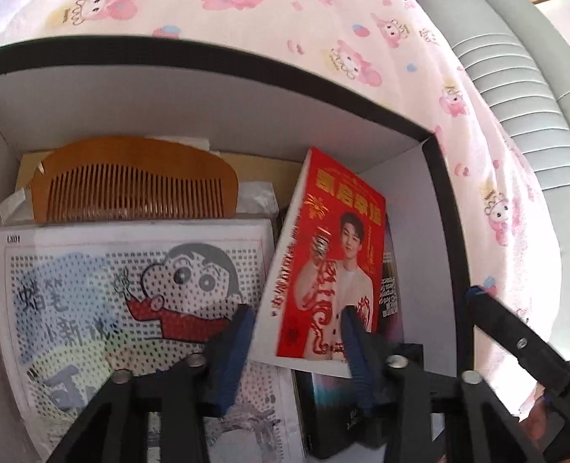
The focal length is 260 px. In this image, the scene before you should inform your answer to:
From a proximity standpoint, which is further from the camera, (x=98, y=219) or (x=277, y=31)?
(x=277, y=31)

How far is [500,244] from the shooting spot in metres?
0.296

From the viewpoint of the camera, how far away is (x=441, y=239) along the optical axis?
0.194 meters

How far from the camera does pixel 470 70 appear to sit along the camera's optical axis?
0.537m

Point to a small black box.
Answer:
(339, 410)

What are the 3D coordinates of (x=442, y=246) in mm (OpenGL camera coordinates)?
(136, -11, -192)

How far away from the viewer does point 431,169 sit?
200 mm

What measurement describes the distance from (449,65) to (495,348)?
23.37 inches

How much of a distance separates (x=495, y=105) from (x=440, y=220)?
67.3 cm

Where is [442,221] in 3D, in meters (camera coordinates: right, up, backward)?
(0.136, 0.010, -0.193)

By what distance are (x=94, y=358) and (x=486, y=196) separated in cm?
49.7

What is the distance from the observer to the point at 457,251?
18.1cm

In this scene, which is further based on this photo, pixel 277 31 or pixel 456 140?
pixel 456 140

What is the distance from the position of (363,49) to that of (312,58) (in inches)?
5.26

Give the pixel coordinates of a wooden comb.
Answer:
(137, 178)

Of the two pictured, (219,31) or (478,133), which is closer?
(219,31)

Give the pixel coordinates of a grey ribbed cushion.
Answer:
[520,98]

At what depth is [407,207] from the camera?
22.1cm

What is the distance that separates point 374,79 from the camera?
1.066ft

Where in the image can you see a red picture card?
(339,245)

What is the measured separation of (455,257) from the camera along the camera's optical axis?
183 mm

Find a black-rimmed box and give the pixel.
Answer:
(212, 60)

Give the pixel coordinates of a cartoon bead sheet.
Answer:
(107, 292)
